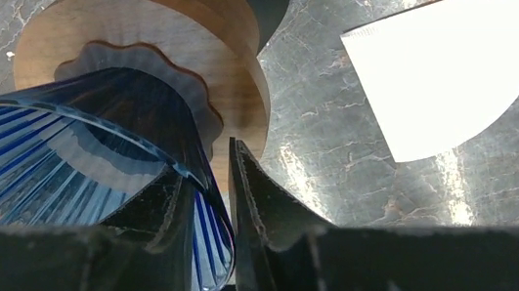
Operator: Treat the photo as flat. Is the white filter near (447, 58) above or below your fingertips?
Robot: Above.
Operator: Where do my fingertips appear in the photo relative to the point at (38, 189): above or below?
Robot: Above.
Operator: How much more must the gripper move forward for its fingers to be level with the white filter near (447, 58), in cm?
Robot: 11 cm.
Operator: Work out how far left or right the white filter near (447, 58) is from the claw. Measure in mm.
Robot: 148 mm right.
